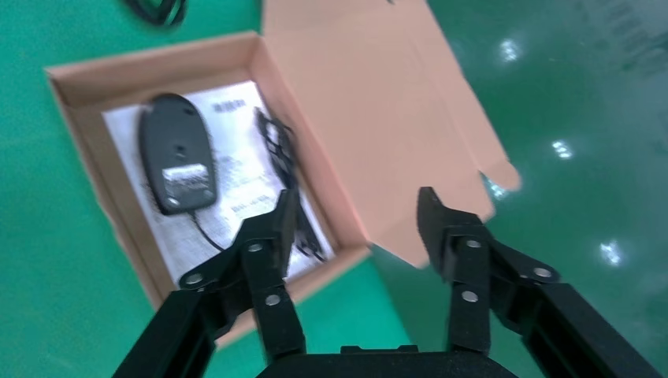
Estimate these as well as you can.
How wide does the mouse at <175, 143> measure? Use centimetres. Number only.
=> 5.8
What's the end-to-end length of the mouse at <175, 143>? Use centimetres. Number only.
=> 10.7
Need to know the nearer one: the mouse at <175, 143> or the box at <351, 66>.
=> mouse
